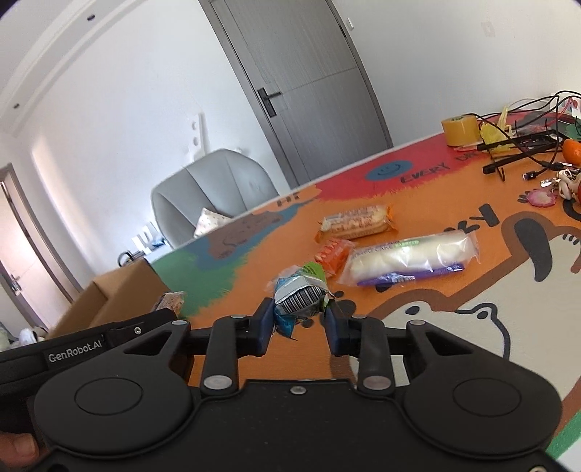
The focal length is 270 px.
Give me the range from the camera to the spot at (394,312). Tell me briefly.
The depth of the spot at (394,312) is 22 cm.
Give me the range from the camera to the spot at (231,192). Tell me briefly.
The depth of the spot at (231,192) is 104 cm.
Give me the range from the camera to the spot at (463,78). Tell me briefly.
The depth of the spot at (463,78) is 76 cm.
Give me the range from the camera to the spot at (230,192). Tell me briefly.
The depth of the spot at (230,192) is 104 cm.
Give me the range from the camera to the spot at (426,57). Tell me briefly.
The depth of the spot at (426,57) is 92 cm.
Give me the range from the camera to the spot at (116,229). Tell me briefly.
The depth of the spot at (116,229) is 208 cm.
